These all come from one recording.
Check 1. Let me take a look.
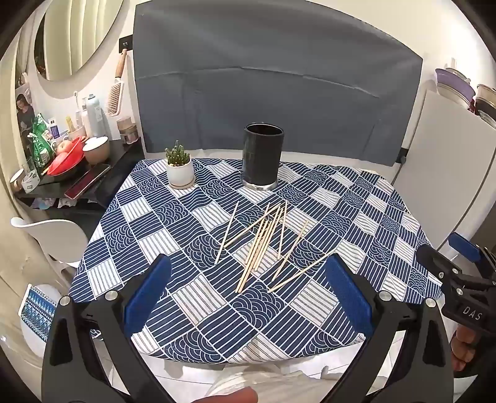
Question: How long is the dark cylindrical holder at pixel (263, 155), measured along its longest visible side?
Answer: That's around 19.3 cm.

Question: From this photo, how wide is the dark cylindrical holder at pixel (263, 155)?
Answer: My estimate is 10.2 cm.

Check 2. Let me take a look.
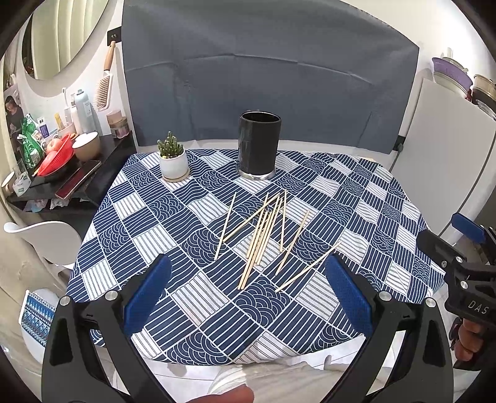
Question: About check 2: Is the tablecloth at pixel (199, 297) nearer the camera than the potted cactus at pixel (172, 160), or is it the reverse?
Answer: The closer one is the tablecloth.

